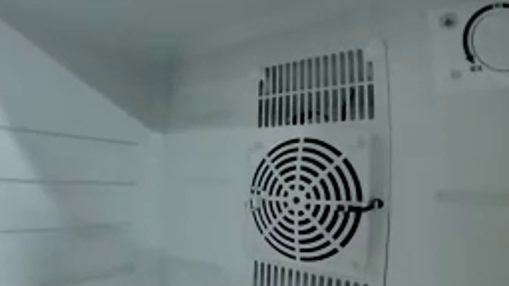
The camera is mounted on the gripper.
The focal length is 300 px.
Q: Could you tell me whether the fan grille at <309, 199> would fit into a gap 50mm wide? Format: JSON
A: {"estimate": false}
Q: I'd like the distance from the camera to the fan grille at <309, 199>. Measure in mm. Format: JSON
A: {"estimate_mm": 194}
